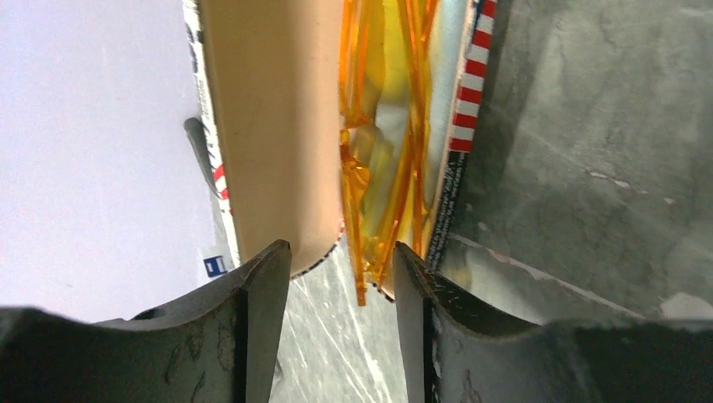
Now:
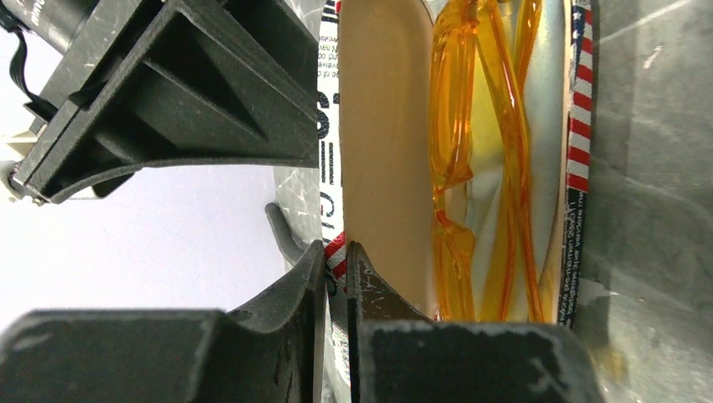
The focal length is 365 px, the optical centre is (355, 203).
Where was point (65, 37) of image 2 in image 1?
out of view
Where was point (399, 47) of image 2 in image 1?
out of view
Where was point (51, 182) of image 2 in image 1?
out of view
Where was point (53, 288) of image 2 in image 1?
out of view
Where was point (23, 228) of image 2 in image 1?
out of view
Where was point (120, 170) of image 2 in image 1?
out of view
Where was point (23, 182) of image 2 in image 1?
out of view
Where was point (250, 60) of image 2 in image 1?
out of view
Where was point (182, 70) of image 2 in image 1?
out of view
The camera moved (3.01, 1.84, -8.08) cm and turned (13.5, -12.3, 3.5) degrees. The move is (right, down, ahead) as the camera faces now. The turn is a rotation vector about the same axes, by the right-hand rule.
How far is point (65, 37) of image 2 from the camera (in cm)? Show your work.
Match in image 1: out of view, so can't triangulate
Depth ≈ 14.1 cm
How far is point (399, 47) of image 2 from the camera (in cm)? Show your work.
Match in image 1: out of view, so can't triangulate
Depth ≈ 14.2 cm
